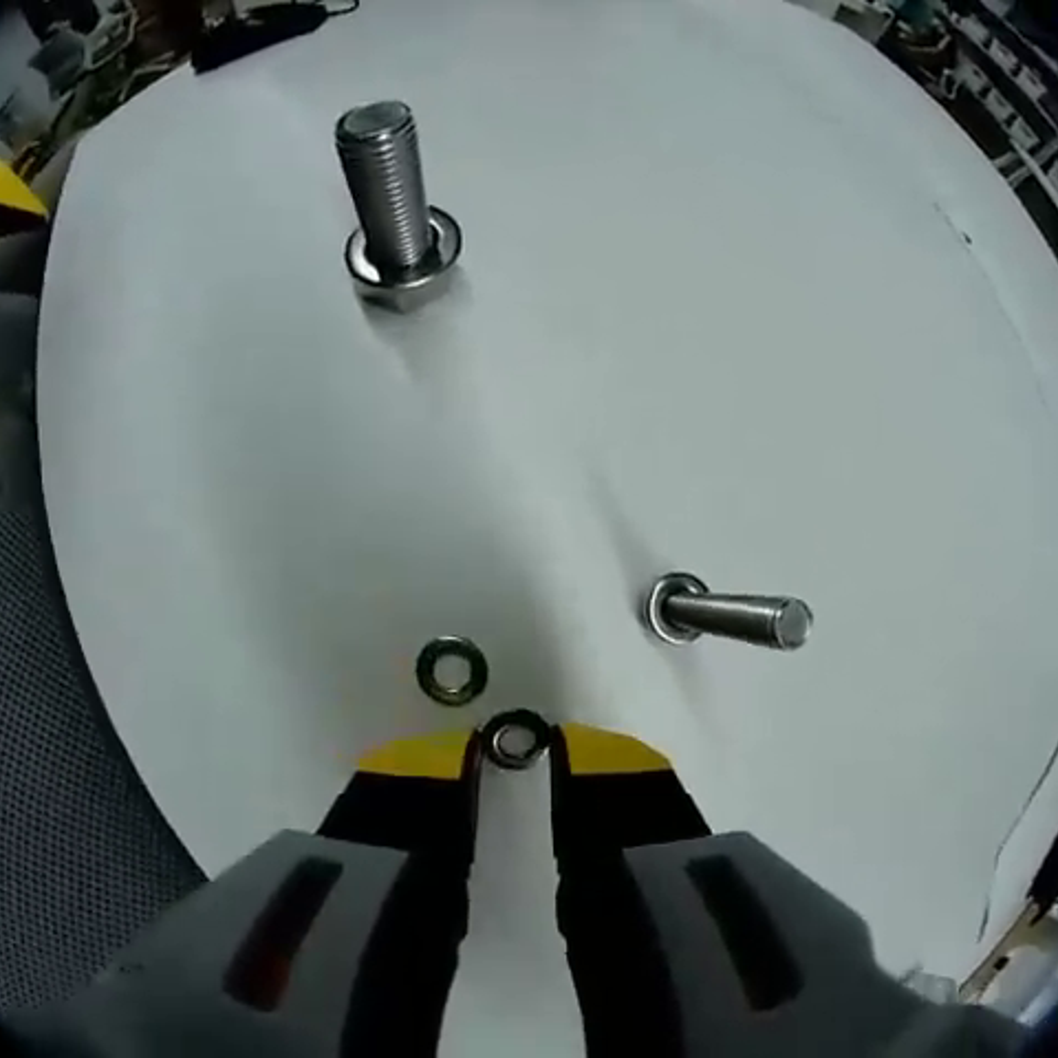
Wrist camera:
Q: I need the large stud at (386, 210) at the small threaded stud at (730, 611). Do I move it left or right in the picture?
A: right
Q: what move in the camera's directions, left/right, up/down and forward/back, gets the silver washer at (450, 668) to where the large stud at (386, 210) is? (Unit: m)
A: left by 0.016m, up by 0.121m, back by 0.026m
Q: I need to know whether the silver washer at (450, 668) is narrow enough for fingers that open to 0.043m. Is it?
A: yep
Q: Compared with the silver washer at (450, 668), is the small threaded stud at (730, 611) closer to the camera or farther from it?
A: closer
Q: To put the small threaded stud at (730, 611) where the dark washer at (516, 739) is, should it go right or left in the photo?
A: left
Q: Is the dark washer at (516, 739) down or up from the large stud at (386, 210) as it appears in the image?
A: down
